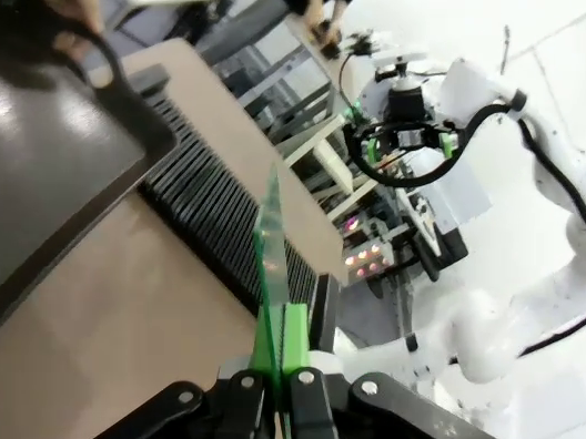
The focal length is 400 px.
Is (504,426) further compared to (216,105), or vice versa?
(504,426)

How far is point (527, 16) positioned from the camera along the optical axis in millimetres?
3195

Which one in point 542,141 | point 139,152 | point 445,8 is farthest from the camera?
point 445,8

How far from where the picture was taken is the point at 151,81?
0.520 m

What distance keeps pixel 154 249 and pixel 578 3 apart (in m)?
4.705

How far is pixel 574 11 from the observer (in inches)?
121.14

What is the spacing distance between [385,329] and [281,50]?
2.701 metres

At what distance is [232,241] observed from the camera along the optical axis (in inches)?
21.49

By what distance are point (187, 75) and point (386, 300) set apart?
3468 millimetres

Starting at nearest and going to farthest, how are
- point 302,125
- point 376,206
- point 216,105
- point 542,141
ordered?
point 542,141 → point 216,105 → point 302,125 → point 376,206

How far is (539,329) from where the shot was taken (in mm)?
693

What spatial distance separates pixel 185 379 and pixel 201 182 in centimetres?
27.2

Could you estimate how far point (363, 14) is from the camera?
3328mm

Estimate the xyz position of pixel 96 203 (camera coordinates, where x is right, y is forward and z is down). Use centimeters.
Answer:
(-16.2, 30.4, -1.3)

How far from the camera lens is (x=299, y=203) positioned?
843 millimetres

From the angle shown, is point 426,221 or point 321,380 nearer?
point 321,380

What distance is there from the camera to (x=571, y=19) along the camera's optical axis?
3.124 m

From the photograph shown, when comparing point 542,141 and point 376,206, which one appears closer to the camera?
point 542,141

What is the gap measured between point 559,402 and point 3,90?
1.669m

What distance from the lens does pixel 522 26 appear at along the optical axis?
3.257 metres

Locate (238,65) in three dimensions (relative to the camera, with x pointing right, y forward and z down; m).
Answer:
(-0.399, 2.831, -1.145)

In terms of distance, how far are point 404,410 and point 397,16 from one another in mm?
3879

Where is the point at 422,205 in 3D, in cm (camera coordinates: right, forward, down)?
(89.3, 268.2, -9.5)
